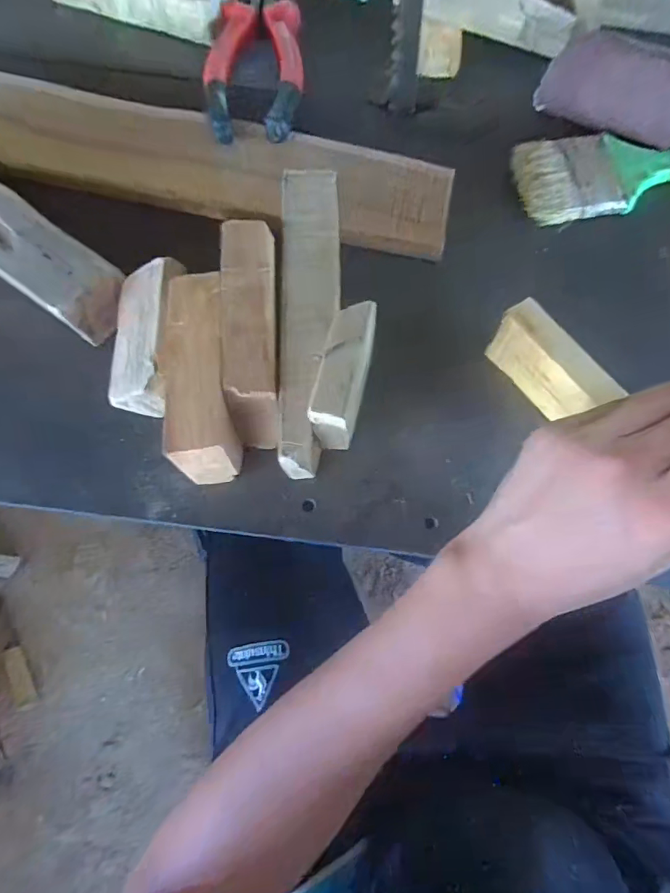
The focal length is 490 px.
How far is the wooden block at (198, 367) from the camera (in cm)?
25.5
